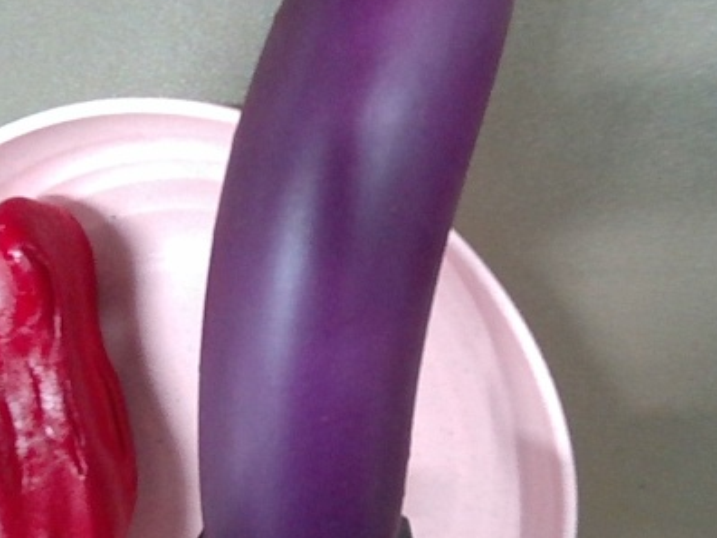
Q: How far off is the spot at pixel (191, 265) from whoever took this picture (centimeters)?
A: About 18.4 cm.
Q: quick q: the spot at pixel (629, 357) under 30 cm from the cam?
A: Yes.
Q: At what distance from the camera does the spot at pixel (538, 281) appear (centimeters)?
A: About 17.3 cm.
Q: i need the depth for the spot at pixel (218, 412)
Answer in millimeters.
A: About 109 mm.
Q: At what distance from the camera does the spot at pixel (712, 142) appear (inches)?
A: About 6.3 in.
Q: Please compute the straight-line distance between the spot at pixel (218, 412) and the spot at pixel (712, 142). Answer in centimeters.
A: About 12.5 cm.
